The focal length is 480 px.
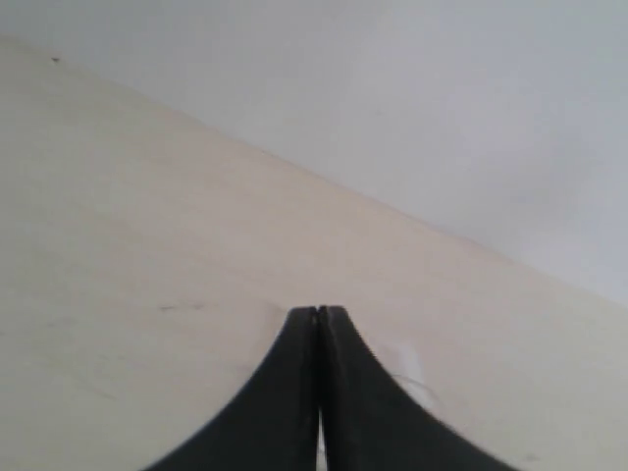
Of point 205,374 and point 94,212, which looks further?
point 94,212

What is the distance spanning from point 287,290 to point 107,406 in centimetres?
19.9

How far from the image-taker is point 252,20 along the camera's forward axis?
0.605 meters

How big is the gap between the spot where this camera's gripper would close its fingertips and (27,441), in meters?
0.226

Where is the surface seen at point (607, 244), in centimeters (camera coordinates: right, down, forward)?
(46.3, 4.9, 76.5)

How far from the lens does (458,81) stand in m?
0.639

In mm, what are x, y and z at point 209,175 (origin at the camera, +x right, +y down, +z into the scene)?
(-123, -46, 577)

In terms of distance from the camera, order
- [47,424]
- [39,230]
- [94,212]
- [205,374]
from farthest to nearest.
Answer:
[94,212], [39,230], [205,374], [47,424]

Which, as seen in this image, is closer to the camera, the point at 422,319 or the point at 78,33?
the point at 422,319

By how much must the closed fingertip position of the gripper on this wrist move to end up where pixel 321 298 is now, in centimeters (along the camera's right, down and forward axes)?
(0.7, 5.2, 35.5)

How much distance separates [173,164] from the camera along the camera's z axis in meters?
0.561

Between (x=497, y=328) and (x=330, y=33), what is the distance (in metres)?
0.414

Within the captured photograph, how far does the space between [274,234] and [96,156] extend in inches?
7.92

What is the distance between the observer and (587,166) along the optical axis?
696 millimetres

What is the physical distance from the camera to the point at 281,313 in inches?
16.96

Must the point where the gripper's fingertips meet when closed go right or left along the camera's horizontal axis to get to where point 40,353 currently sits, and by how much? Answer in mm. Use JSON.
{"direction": "left", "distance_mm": 170}

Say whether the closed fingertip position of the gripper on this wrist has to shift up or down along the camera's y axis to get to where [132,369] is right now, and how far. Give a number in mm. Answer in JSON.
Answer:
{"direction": "down", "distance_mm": 71}

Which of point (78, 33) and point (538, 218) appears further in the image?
point (538, 218)

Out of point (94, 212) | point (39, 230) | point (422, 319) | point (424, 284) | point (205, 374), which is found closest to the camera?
point (205, 374)

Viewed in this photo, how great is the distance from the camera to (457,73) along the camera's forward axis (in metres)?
0.633

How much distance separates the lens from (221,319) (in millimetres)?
393

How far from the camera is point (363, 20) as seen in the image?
0.599 m

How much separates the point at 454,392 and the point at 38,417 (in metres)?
0.334

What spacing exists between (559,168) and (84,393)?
2.168 ft

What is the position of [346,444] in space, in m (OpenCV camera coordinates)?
(0.005, 0.030, 0.064)

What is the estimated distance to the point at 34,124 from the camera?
500 mm

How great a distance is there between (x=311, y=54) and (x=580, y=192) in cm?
44.3
